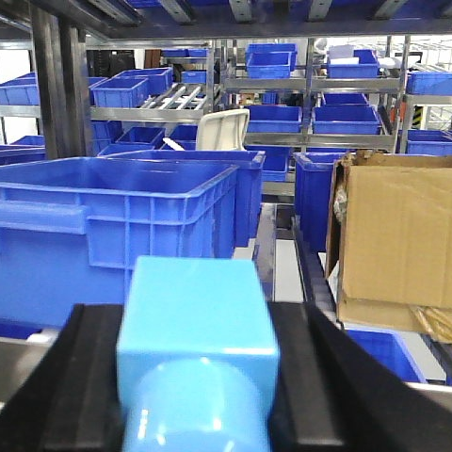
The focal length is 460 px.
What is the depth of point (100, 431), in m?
0.072
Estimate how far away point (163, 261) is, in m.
0.116
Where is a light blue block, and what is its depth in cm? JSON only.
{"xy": [198, 348], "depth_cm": 8.7}
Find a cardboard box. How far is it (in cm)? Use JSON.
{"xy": [411, 242], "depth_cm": 50.9}
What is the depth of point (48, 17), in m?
1.026
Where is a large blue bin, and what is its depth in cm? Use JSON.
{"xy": [249, 192], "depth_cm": 84.5}
